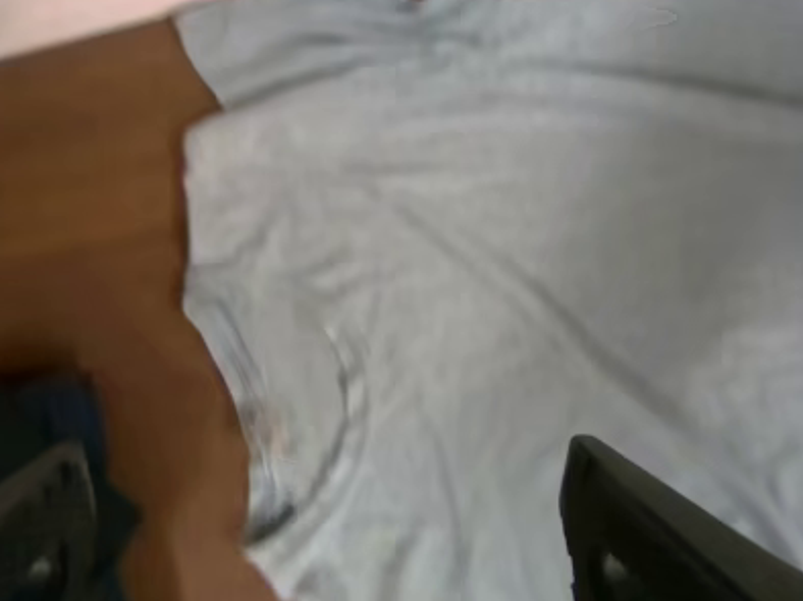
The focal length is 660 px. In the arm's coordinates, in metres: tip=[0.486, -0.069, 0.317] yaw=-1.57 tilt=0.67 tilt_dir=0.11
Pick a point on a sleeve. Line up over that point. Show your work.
Sleeve: at (286, 33)
Where the gripper would land: (373, 402)
Error right in the image: about -0.061 m
Error up in the image: about 0.251 m
Image right, in the arm's axes = (cos(yaw), sin(yaw)) = (cos(-1.57), sin(-1.57)) = (0.001, -1.000)
Image up, in the arm's axes = (-sin(yaw), cos(yaw)) = (1.000, 0.001)
Move = error right * image right + error up * image up = -0.061 * (0.001, -1.000) + 0.251 * (1.000, 0.001) = (0.251, 0.061) m
Goal = tip + move = (0.486, -0.069) + (0.251, 0.061) = (0.737, -0.008) m
Length of the move = sqrt(0.251^2 + 0.061^2) = 0.258 m
Lined up already (within 0.02 m)? 0.258 >= 0.02, so no
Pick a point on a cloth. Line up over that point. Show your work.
Cloth: at (585, 208)
Where the gripper would land: (373, 402)
Error right in the image: about 0.137 m
Error up in the image: about 0.123 m
Image right, in the arm's axes = (cos(yaw), sin(yaw)) = (cos(-1.57), sin(-1.57)) = (0.001, -1.000)
Image up, in the arm's axes = (-sin(yaw), cos(yaw)) = (1.000, 0.001)
Move = error right * image right + error up * image up = 0.137 * (0.001, -1.000) + 0.123 * (1.000, 0.001) = (0.123, -0.137) m
Goal = tip + move = (0.486, -0.069) + (0.123, -0.137) = (0.609, -0.206) m
Length of the move = sqrt(0.123^2 + (-0.137)^2) = 0.184 m
Lined up already (within 0.02 m)? 0.184 >= 0.02, so no
